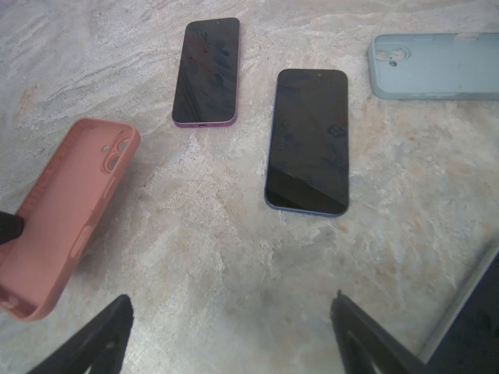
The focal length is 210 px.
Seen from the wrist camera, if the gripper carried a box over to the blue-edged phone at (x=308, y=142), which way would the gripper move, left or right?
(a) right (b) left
a
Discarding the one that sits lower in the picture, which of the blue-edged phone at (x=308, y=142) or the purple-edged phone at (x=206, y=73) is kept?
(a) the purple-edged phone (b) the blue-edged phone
a
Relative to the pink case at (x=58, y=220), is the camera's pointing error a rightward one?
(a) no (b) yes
b
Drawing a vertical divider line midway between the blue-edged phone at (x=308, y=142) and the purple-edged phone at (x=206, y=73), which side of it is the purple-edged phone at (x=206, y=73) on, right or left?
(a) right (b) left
b
